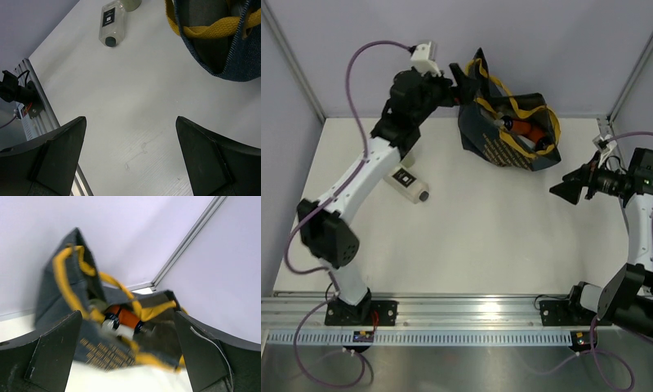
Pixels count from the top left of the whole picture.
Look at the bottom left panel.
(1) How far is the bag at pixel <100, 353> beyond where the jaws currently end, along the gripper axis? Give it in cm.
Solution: 7.3
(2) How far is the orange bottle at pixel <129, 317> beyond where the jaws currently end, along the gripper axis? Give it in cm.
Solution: 21.2
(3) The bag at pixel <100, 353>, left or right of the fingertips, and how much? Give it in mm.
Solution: left 81
